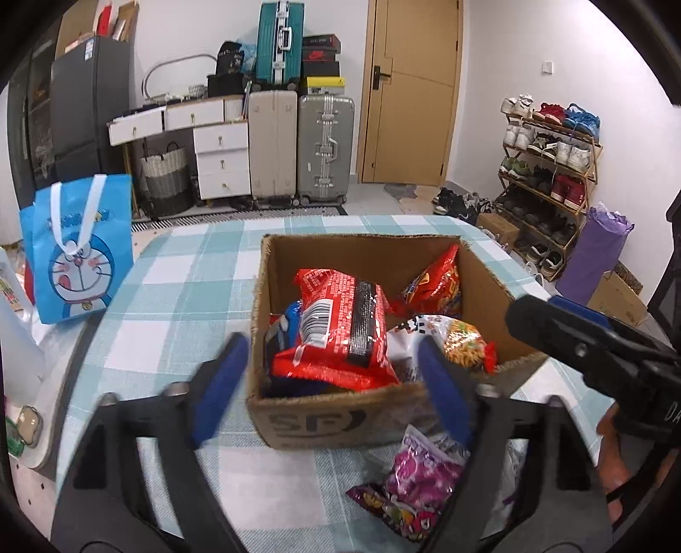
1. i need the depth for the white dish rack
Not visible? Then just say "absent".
absent
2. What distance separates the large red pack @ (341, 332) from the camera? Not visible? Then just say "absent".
5.3 inches
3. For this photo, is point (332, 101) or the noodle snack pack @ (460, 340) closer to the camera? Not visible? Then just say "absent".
the noodle snack pack @ (460, 340)
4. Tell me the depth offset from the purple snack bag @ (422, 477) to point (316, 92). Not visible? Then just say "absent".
52.1 inches
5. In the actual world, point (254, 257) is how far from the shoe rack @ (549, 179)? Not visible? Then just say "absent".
67.8 inches
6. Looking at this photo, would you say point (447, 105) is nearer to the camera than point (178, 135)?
no
